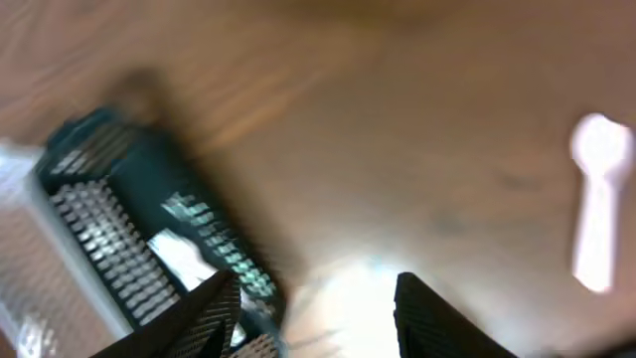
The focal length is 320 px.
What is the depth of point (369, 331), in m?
0.36
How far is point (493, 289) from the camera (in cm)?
33.3
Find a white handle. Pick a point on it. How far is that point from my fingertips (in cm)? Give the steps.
Where the fingertips would meet: at (314, 296), depth ≈ 9.5 cm
White handle: at (594, 244), depth ≈ 31.1 cm
Ahead = object depth − fingertip depth = 31.1 − 9.5 = 21.6 cm
Right of the fingertips ≈ 27.3 cm
Down from the fingertips ≈ 3.0 cm
Distance = √(ahead² + right² + down²) = √(21.6² + 27.3² + 3.0²) = 34.9 cm
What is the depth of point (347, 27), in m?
0.33
